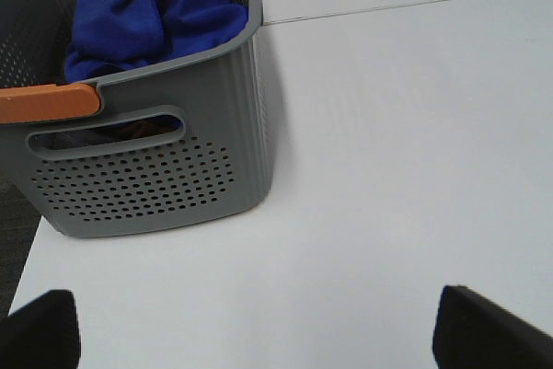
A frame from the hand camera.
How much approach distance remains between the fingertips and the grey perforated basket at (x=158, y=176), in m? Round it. 0.27 m from the fingertips.
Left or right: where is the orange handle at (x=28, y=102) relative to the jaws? Left, no doubt.
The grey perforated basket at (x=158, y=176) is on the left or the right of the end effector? The answer is left.
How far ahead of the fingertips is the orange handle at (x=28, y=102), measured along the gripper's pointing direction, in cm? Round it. 21 cm forward.
